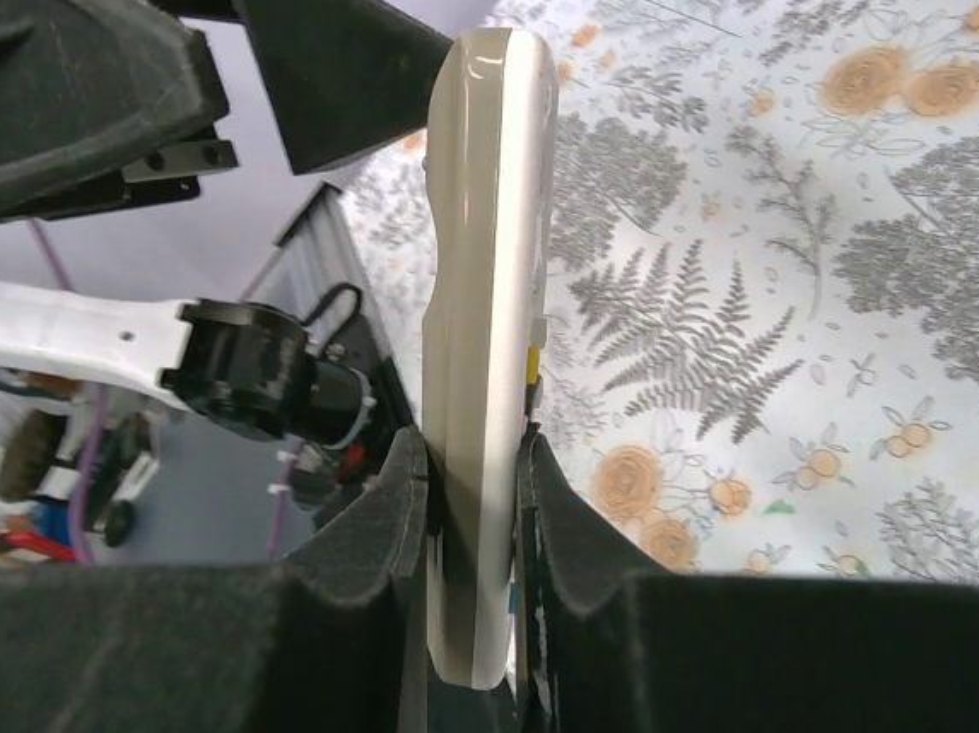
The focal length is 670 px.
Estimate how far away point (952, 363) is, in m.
0.266
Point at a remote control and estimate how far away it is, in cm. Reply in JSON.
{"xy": [486, 200], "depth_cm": 11.1}
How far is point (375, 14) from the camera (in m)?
0.182
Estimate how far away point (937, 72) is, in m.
0.311
